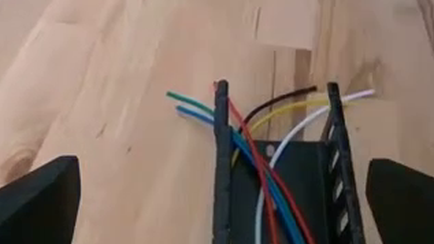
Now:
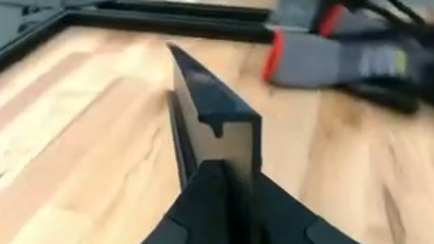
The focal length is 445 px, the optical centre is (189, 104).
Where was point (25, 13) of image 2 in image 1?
out of view
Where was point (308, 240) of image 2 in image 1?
on the gripper
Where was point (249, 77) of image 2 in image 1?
out of view
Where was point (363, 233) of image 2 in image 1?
[388, 12]
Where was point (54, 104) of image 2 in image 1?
out of view
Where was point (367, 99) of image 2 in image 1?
out of view
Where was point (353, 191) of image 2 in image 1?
out of view
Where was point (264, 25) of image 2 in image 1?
out of view
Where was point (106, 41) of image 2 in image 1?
out of view
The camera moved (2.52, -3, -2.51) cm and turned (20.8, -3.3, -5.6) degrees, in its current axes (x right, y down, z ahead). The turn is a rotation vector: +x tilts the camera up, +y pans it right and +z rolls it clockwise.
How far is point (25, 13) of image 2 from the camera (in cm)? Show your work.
In image 1: out of view, so can't triangulate
Depth ≈ 295.8 cm
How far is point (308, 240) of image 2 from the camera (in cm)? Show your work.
In image 1: it moves with the camera, so can't triangulate
Depth ≈ 6.6 cm
